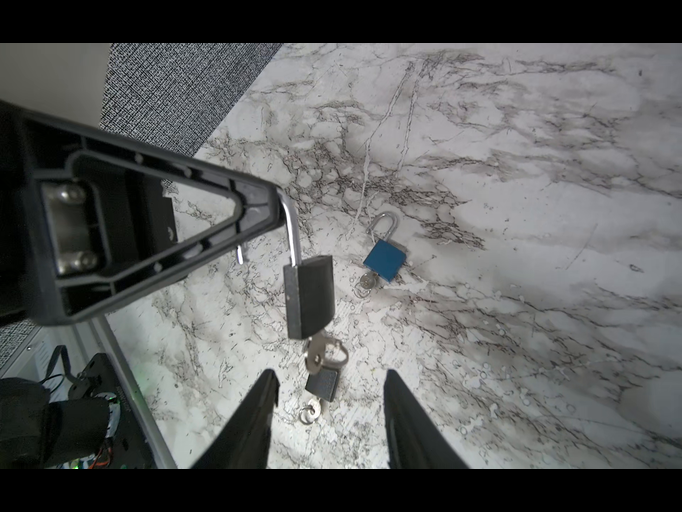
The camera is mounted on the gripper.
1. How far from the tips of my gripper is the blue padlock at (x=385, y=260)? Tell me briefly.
approx 18.9 centimetres
